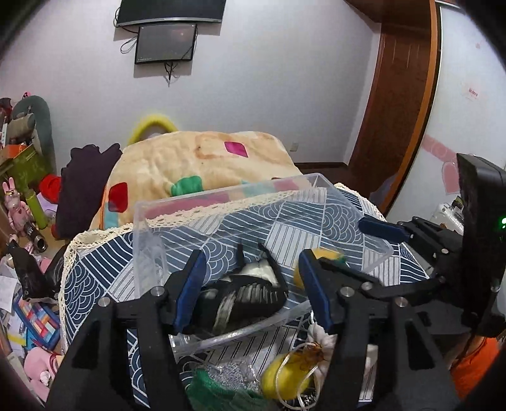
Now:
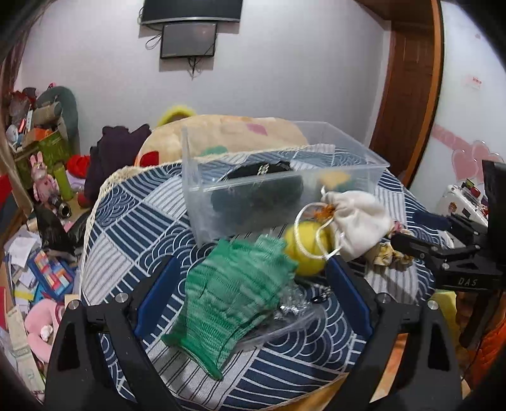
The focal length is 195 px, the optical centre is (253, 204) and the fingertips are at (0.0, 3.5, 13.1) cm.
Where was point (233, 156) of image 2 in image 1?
[205, 218]
